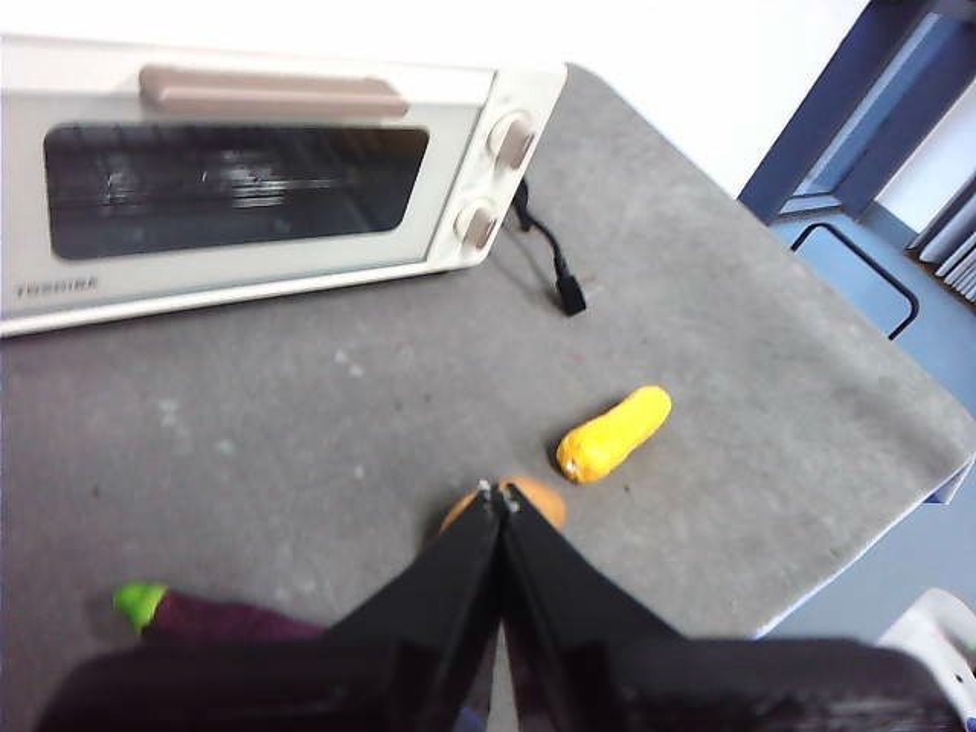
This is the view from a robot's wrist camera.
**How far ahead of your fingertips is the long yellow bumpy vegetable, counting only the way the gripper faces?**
About 341 mm

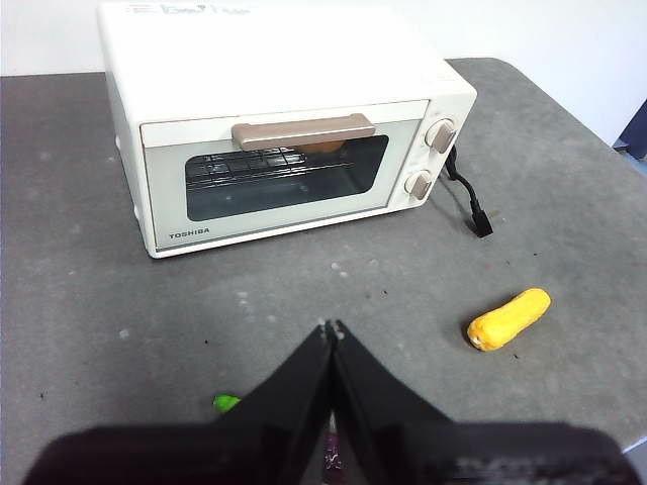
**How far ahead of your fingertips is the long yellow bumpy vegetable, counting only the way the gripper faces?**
About 345 mm

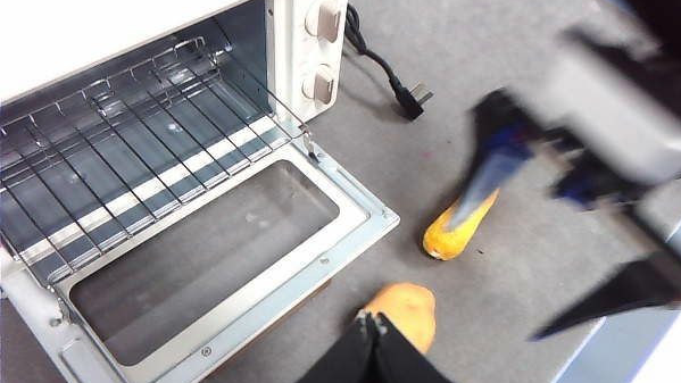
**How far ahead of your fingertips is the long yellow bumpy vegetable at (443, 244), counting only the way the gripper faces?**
About 354 mm

